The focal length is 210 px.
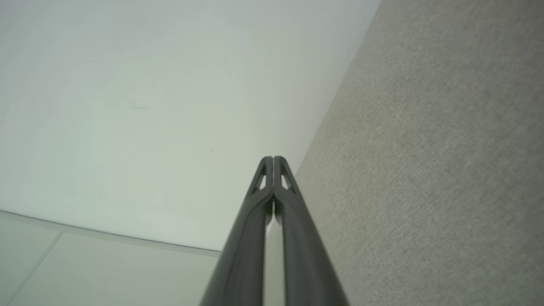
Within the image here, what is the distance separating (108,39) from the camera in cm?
45.2

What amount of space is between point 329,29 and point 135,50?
1.440ft

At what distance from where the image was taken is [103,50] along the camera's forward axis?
1.522 feet

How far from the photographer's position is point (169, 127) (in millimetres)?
571

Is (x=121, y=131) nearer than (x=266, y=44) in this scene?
No

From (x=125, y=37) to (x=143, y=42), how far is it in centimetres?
4.0

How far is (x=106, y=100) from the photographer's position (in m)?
0.53

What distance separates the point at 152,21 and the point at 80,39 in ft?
0.58

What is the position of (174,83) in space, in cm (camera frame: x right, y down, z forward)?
(-23.4, -16.6, 50.5)

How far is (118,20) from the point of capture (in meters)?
0.43

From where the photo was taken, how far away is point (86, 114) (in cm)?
54.4

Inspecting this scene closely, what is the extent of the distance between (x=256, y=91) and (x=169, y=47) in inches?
8.53

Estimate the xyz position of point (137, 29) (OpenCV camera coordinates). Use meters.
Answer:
(-0.291, -0.265, 0.444)

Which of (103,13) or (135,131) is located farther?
(135,131)

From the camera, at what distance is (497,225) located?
117mm

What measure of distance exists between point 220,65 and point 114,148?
405mm

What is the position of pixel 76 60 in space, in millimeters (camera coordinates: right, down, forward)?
(-460, -213, 471)

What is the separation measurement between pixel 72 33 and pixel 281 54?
0.47 meters

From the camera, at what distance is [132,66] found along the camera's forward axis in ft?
1.59

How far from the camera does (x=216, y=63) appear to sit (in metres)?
0.48
